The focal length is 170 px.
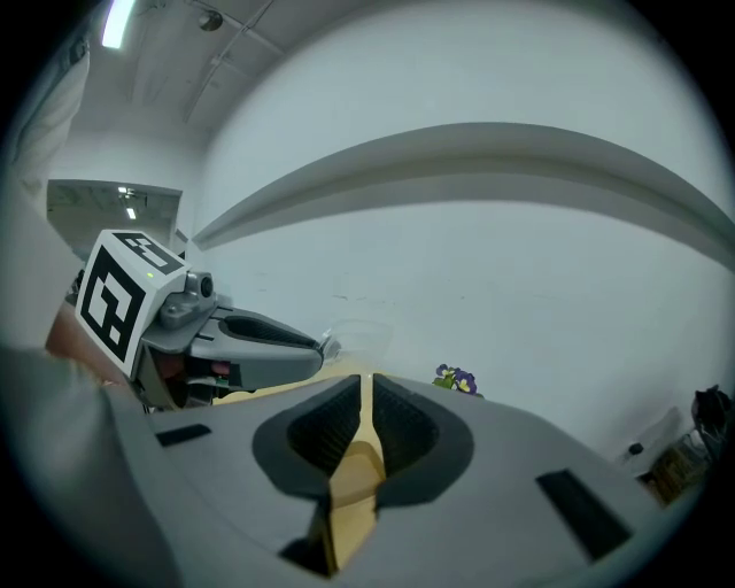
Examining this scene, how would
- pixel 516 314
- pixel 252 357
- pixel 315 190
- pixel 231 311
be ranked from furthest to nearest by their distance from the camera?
1. pixel 315 190
2. pixel 516 314
3. pixel 231 311
4. pixel 252 357

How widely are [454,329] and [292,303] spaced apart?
0.736m

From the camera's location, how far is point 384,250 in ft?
1.929

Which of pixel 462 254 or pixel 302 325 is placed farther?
pixel 302 325

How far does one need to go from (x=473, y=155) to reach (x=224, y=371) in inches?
27.86

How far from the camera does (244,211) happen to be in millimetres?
951

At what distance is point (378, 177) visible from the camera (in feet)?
1.860

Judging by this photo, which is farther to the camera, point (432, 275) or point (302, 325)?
point (302, 325)

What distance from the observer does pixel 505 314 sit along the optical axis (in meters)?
0.426

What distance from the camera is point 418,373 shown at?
56.3cm

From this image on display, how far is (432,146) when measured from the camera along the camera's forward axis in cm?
40.3

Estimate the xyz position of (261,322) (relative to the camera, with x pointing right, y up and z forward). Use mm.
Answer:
(-105, -29, 154)

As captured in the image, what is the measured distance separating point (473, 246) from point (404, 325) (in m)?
0.332

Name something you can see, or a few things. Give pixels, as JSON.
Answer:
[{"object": "clear cup", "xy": [354, 338]}]

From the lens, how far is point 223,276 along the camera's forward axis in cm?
131.2

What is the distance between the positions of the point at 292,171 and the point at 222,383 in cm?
73.6

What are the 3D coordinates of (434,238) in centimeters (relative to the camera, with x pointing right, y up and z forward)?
(20.7, 16.9, 50.5)

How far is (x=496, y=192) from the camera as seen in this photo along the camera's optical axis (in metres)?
0.401
